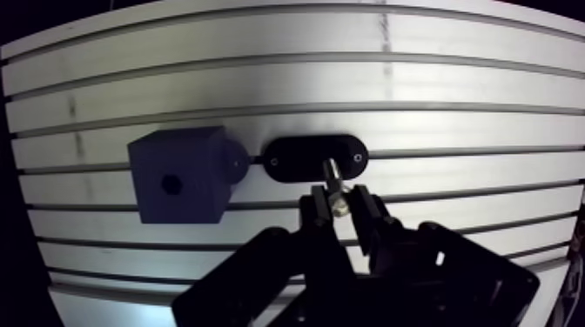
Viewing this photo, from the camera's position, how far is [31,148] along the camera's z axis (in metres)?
0.341

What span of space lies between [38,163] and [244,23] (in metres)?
0.308

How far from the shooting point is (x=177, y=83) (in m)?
0.319

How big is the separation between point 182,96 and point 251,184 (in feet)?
0.377

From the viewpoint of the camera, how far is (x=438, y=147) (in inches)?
13.07

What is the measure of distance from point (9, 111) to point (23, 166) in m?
0.076

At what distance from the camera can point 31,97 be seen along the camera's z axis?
1.063 feet

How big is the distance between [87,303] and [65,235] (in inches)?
4.11

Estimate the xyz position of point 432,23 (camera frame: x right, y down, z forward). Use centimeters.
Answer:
(15.6, -14.7, 29.4)

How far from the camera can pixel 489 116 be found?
0.318 meters

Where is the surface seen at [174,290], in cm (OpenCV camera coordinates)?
(-13.4, 15.8, 38.9)

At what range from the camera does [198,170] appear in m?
0.269

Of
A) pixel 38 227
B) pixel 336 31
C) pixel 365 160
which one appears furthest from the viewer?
pixel 38 227

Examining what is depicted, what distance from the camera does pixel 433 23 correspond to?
0.294 m

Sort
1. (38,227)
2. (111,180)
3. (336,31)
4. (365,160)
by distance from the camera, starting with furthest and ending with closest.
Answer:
1. (38,227)
2. (111,180)
3. (365,160)
4. (336,31)

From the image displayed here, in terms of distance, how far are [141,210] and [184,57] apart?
0.153 m

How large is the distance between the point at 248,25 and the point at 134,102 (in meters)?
0.142

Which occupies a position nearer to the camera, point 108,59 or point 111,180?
point 108,59

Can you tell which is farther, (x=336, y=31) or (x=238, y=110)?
(x=238, y=110)

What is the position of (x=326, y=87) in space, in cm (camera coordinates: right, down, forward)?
(4.5, -7.7, 31.7)

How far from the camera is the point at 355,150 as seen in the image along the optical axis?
0.321 metres

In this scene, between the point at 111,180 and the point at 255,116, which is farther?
the point at 111,180

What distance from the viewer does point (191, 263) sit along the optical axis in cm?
37.5
